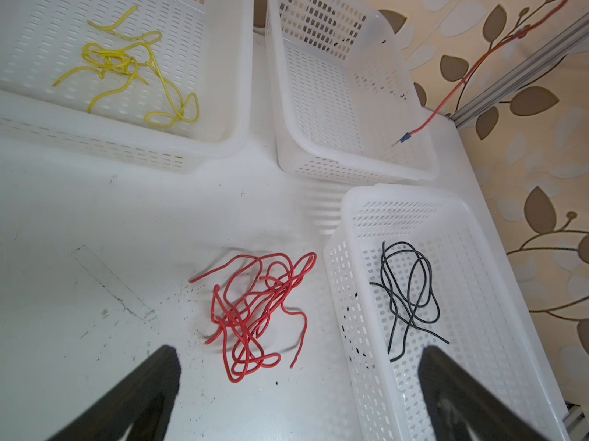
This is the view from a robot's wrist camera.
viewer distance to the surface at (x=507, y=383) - 32.3cm
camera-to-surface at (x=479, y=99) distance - 69.6cm
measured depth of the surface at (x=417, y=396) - 33.0cm
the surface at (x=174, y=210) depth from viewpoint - 27.7cm
